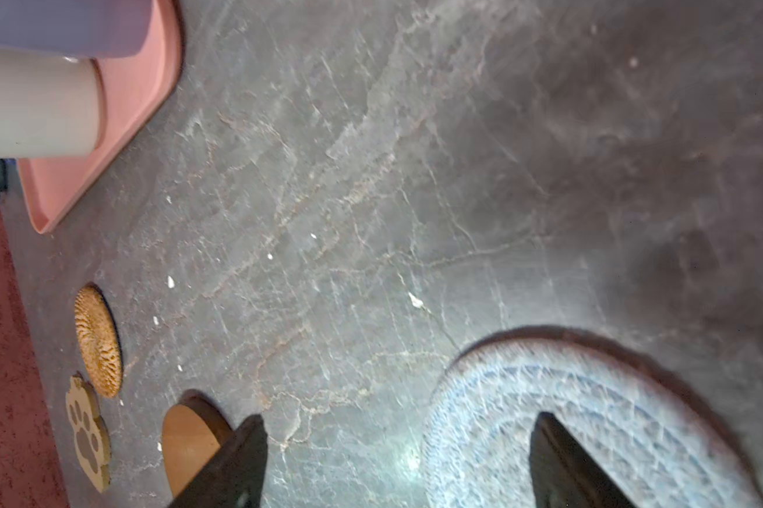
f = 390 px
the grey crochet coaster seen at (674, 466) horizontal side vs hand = Right.
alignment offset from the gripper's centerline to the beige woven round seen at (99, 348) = 288 millimetres to the left and 198 millimetres down.
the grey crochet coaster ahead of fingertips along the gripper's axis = 8 millimetres.
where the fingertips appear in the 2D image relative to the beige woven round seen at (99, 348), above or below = Below.
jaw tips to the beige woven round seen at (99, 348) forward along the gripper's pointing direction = 234 millimetres.
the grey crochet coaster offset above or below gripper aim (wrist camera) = 25 millimetres down.
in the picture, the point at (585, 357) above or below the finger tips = Above.
